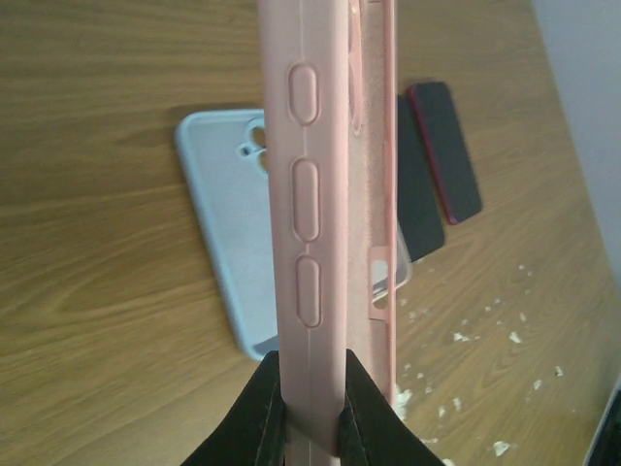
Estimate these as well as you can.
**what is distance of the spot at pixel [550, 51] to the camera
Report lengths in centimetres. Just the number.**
71.7

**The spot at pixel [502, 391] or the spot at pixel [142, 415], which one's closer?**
spot at pixel [142, 415]

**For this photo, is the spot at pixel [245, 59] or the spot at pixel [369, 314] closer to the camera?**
spot at pixel [369, 314]

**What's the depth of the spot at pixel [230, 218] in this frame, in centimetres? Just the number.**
23.1

